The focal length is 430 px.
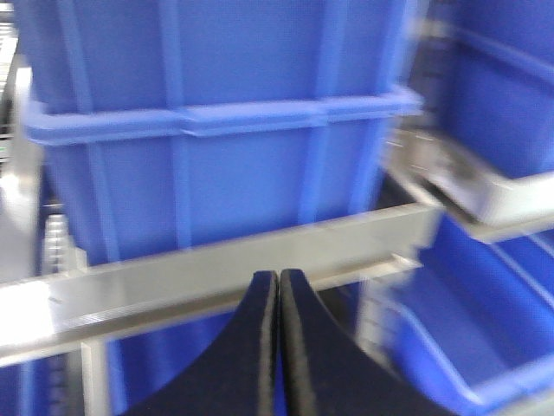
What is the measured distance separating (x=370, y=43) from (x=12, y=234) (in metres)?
0.408

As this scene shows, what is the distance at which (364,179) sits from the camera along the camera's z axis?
1.605 feet

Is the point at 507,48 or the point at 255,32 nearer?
the point at 255,32

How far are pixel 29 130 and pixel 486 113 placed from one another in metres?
0.588

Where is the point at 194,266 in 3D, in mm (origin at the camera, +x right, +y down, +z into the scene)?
(-88, 79, 461)

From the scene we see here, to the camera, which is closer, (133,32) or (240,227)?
(133,32)

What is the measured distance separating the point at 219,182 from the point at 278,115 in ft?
0.290

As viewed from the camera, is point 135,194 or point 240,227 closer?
point 135,194

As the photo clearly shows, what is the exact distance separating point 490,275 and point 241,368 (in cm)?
107.0

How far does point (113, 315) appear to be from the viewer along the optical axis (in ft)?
1.502

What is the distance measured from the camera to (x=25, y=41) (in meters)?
0.316

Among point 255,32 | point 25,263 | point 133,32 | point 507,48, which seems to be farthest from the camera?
point 507,48

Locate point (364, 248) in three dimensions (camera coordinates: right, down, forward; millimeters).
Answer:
(112, 69, 541)

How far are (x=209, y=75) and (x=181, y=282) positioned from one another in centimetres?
22.4

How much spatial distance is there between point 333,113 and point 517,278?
2.549 feet

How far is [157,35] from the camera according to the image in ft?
1.113

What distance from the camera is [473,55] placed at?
65.1 centimetres

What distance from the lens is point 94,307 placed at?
0.442m

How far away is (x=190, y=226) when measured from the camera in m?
0.439

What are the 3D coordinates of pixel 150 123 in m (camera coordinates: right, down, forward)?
(-0.106, -0.059, 0.360)

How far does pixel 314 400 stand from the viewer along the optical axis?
0.200ft

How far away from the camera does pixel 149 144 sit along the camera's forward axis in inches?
14.78

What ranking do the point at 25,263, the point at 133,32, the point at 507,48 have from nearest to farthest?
the point at 133,32 < the point at 25,263 < the point at 507,48
